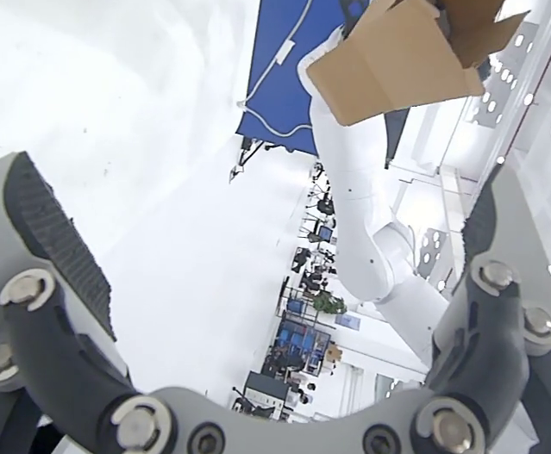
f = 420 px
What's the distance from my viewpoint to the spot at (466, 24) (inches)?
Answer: About 11.3 in
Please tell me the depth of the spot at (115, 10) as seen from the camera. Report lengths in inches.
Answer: About 11.9 in
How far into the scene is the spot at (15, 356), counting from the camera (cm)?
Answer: About 7.5 cm
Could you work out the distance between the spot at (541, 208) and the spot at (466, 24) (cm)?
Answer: About 800.5 cm
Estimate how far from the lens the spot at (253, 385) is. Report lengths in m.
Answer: About 6.487 m
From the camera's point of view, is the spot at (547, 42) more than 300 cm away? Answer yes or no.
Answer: Yes
